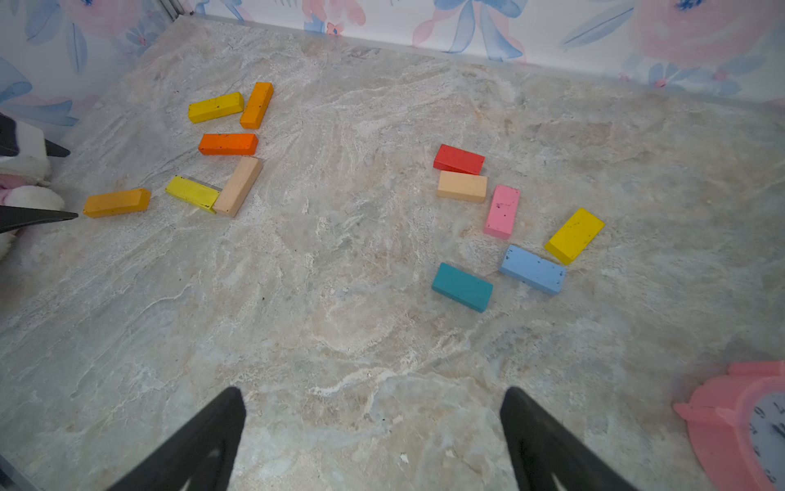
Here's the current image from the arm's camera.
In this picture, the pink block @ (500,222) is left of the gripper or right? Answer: Going by the photo, right.
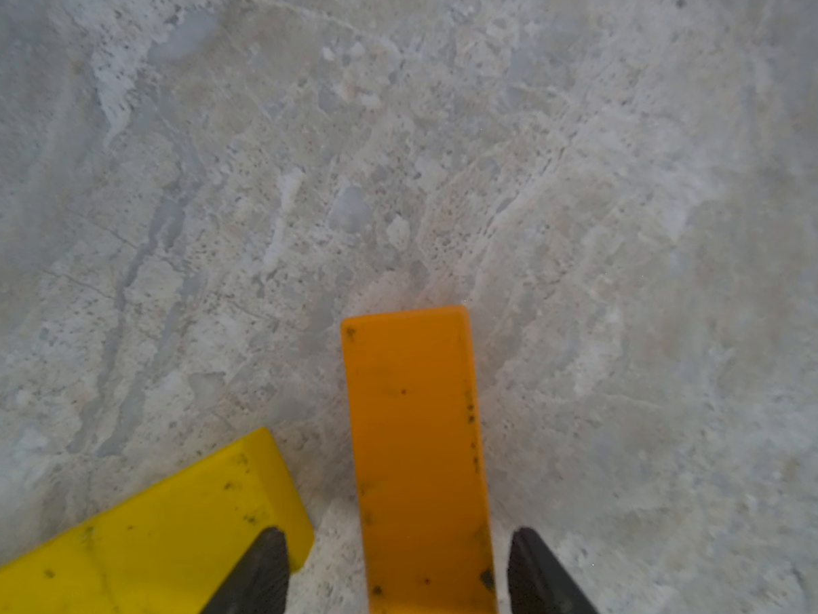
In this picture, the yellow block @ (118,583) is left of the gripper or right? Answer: Going by the photo, left.
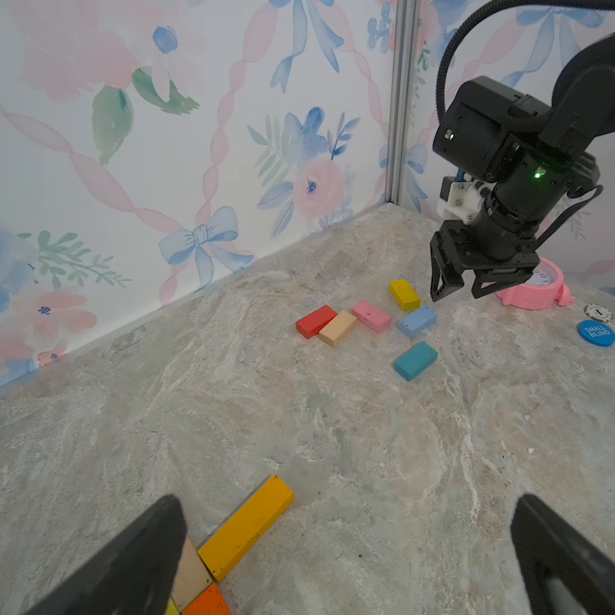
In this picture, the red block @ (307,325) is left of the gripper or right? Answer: Going by the photo, left.
